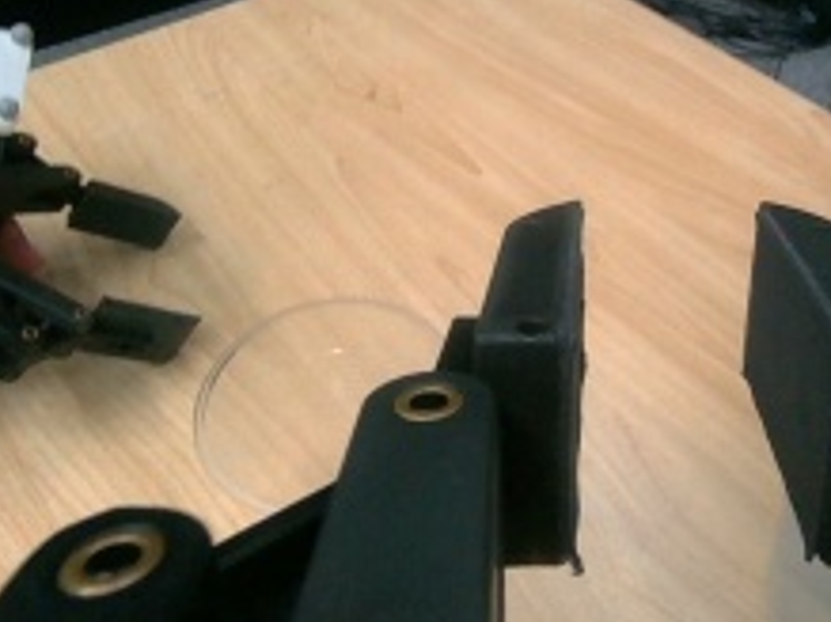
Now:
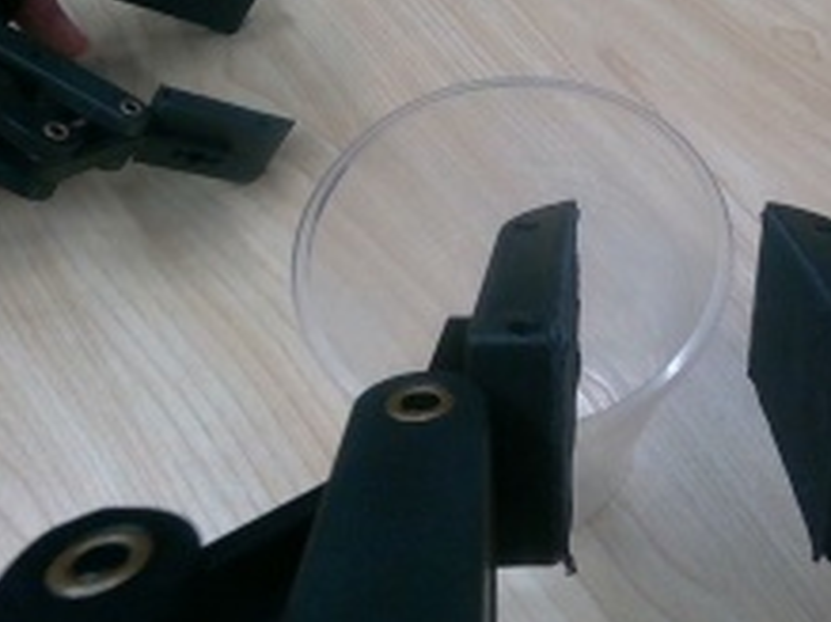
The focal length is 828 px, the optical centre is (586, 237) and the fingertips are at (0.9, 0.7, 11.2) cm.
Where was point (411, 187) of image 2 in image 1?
[289, 365]
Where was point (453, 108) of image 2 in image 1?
[324, 304]
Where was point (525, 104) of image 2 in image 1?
[379, 299]
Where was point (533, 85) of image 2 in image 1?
[386, 285]
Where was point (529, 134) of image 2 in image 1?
[380, 322]
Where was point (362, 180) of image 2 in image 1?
[251, 359]
